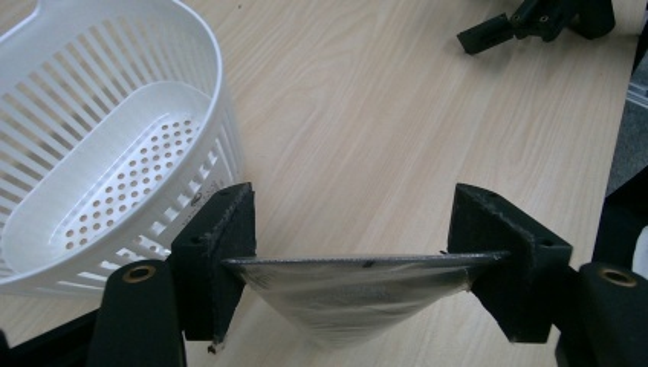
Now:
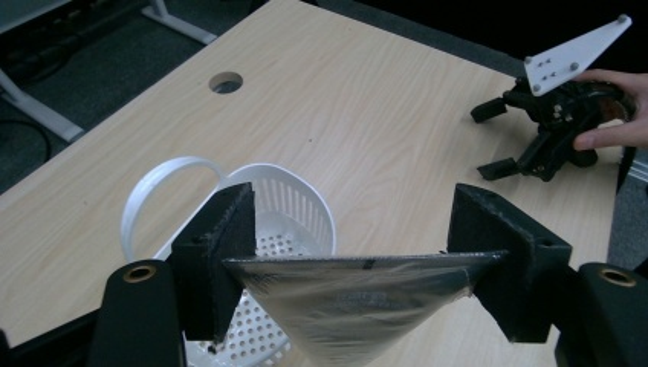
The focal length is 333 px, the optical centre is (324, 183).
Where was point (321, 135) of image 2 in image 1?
[255, 0]
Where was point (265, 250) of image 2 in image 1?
[167, 138]
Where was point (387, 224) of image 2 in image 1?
[335, 106]
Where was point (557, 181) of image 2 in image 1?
[559, 55]
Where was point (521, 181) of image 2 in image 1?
[514, 55]
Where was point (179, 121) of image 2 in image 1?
out of view
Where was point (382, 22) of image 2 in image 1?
out of view
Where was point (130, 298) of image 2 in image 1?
on the gripper
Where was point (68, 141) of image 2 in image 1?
out of view
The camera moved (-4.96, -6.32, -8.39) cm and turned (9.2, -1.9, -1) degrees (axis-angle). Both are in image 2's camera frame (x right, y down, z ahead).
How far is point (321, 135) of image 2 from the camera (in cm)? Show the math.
Match in image 1: (255, 0)
Lens distortion: small
Without the rotation = (255, 0) rotated by (-9.2, 1.9, 1) degrees = (273, 64)
Disparity in y = 64 - 135 = -71 px
Pixels from centre = 64 - 183 = -119 px
Depth = (focal length * move down - pixels from centre * move ahead) / disparity = (333 * (-6.32) - (-119) * (-8.39)) / (-71) = (-2104.56 - 998.41) / (-71) = -3102.97 / (-71) = 43.7 cm
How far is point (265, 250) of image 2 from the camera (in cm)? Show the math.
Match in image 1: (167, 138)
Lens distortion: small
Without the rotation = (167, 138) rotated by (-9.2, 1.9, 1) degrees = (182, 189)
Disparity in x = 182 - 265 = -83 px
Pixels from centre = 182 - 324 = -142 px
Depth = (focal length * move right - pixels from centre * move ahead) / disparity = (333 * (-4.96) - (-142) * (-8.39)) / (-83) = (-1651.68 - 1191.38) / (-83) = -2843.06 / (-83) = 34.3 cm
